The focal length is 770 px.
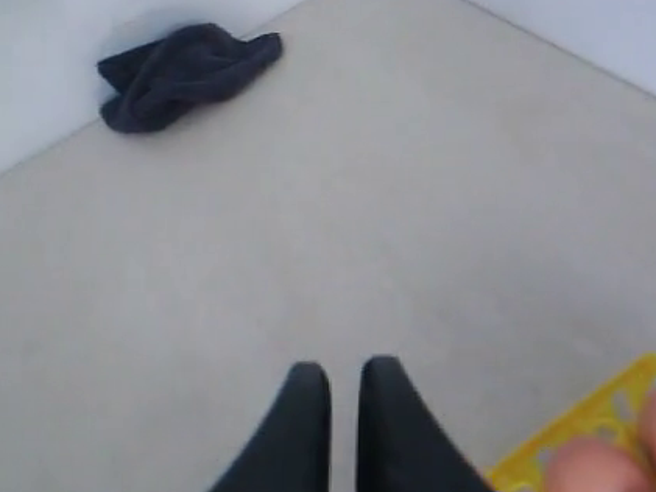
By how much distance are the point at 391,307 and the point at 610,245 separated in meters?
0.145

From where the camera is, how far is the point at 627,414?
1.176 feet

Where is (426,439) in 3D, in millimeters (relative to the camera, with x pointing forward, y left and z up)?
(93, -12, -23)

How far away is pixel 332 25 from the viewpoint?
845 millimetres

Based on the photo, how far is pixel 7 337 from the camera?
650mm

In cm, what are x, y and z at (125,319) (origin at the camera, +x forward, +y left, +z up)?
(60.8, 15.8, -5.7)

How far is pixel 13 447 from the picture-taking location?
55.5 centimetres

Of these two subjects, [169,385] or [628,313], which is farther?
[169,385]

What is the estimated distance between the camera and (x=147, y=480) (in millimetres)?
489

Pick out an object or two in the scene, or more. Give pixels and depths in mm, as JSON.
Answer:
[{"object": "dark cloth", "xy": [184, 75], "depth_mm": 796}]

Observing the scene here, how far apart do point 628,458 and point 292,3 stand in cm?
72.1

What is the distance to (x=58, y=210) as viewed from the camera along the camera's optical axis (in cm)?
77.0

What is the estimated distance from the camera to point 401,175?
61.2 cm

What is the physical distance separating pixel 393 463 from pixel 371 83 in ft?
2.184

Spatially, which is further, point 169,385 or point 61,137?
point 61,137

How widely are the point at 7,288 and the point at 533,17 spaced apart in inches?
20.72

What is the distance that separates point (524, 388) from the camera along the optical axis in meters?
0.433

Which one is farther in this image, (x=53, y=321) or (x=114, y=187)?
(x=114, y=187)
